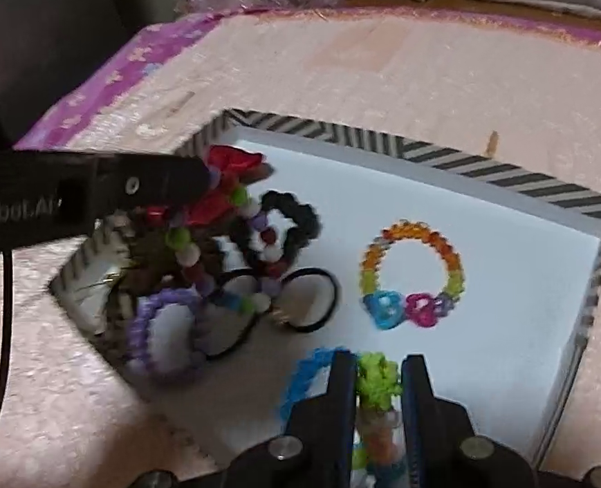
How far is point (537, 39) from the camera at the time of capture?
409mm

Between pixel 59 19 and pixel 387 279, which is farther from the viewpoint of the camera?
pixel 59 19

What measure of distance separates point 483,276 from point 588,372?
0.081 metres

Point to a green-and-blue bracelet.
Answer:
(379, 377)

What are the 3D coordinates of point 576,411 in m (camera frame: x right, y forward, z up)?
(0.130, 0.160, -0.081)

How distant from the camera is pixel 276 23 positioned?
2.054 ft

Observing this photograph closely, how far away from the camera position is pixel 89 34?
4.006 ft

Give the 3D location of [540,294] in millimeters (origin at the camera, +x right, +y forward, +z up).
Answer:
(131, 205, -28)

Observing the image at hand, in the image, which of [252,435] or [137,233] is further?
[137,233]

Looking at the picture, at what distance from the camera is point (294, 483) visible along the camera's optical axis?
0.071 metres

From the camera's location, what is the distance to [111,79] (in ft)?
2.201

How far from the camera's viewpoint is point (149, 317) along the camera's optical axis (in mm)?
274

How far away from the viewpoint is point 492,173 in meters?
0.241

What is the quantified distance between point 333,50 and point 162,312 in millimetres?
388

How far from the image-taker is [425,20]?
0.505 m

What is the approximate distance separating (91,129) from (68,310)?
0.357 metres

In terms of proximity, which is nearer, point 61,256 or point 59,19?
point 61,256

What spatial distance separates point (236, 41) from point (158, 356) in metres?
0.532
